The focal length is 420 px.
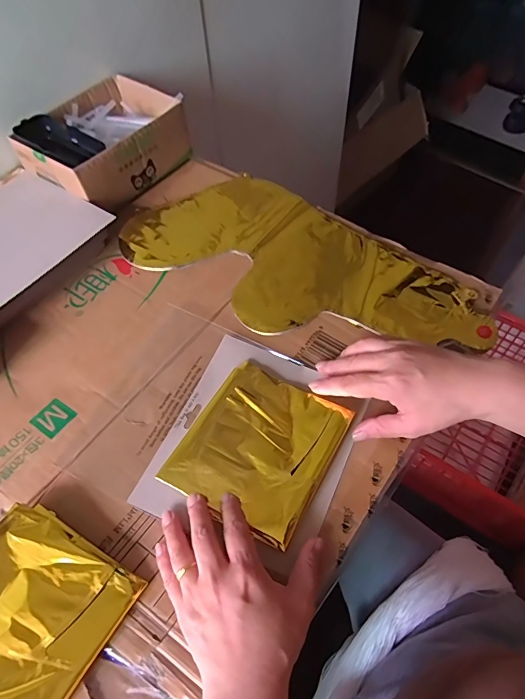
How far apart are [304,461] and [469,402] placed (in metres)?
0.148

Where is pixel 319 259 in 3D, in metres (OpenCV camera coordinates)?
(0.071, -0.105, 0.533)

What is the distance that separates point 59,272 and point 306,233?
30.5 centimetres

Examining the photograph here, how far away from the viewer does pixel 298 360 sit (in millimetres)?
447

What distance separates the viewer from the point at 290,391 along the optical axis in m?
0.418

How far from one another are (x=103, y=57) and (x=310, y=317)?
584 mm

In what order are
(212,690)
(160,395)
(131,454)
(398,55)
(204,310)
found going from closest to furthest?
(212,690)
(131,454)
(160,395)
(204,310)
(398,55)

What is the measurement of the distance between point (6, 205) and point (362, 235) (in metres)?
0.441

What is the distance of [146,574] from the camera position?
33.0 cm

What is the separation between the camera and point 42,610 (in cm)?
30.9

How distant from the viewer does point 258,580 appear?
0.281 m

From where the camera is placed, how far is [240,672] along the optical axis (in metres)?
0.249

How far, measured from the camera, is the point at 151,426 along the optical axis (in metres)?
0.400

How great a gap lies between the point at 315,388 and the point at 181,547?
0.186m

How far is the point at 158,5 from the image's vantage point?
720 mm

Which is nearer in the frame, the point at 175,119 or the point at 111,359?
the point at 111,359

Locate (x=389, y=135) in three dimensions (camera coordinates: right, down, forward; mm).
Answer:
(515, -840, 1811)

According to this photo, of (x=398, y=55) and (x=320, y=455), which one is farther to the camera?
(x=398, y=55)

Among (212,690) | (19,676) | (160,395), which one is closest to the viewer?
(212,690)

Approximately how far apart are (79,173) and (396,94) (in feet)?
5.514

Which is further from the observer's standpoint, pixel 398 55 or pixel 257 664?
pixel 398 55

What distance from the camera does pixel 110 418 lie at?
1.366ft

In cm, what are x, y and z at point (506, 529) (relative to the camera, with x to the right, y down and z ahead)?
(39.2, 28.9, 62.7)
